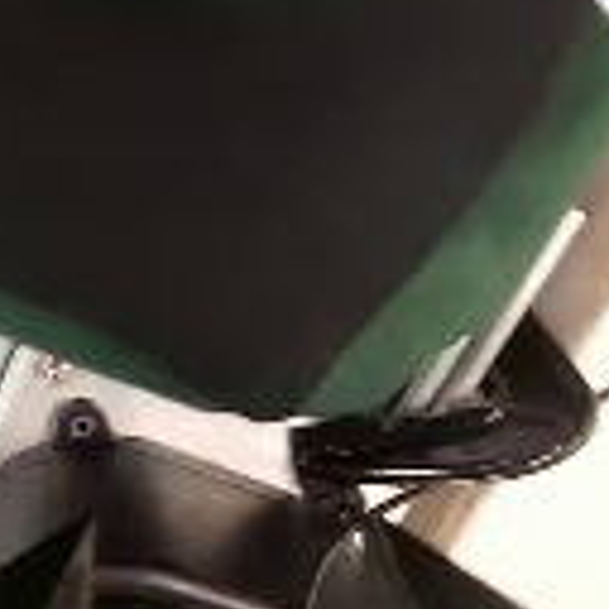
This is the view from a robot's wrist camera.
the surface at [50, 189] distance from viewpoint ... 33 centimeters.
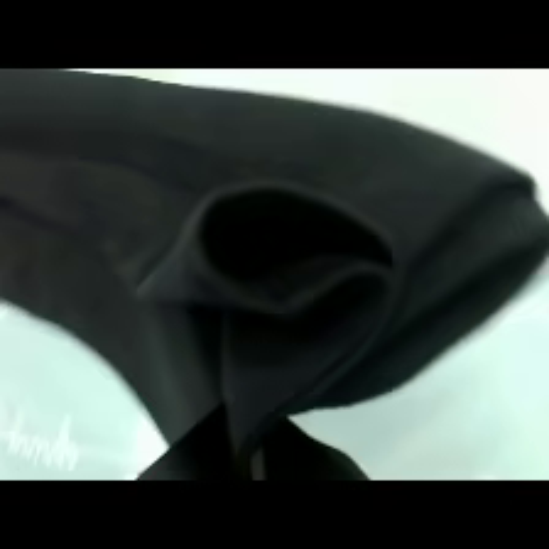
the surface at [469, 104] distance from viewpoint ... 24 centimeters.
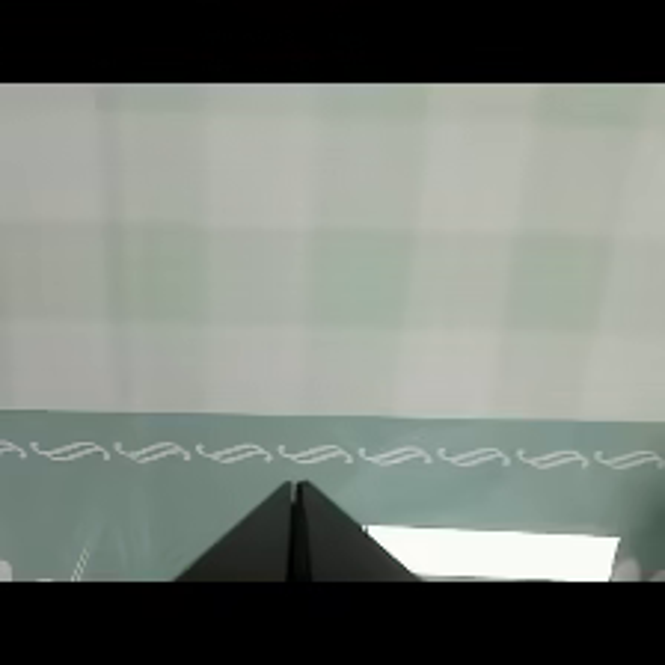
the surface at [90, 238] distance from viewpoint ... 28 centimeters.
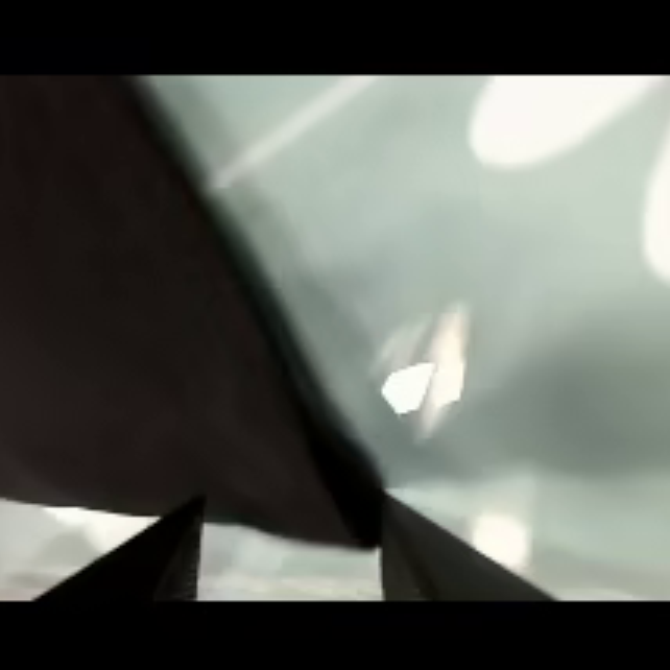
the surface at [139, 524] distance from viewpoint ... 31 centimeters.
